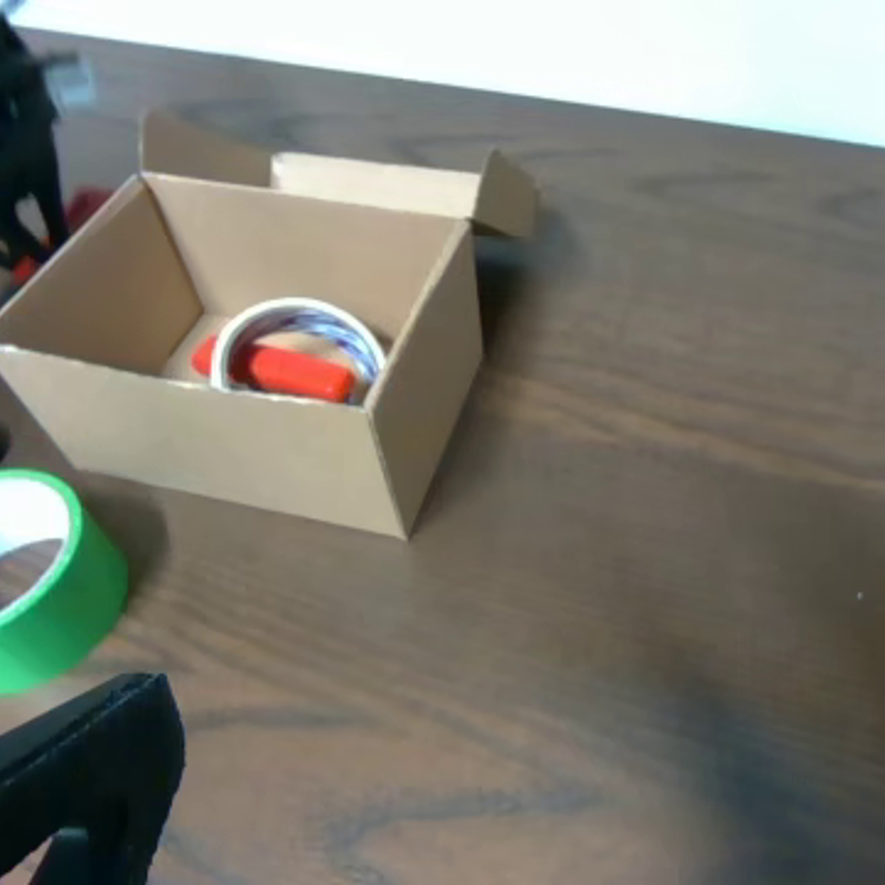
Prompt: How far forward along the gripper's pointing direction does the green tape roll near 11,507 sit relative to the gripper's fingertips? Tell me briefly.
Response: Approximately 25.5 cm.

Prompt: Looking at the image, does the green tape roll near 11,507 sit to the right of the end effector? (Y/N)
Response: N

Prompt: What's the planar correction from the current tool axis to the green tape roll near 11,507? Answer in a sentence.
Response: Go 26.0 cm left and 11.5 cm down.

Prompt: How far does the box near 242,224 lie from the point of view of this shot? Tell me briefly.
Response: Looks like 44.2 cm.

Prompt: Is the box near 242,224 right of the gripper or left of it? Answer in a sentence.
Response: For the box near 242,224, it's left.

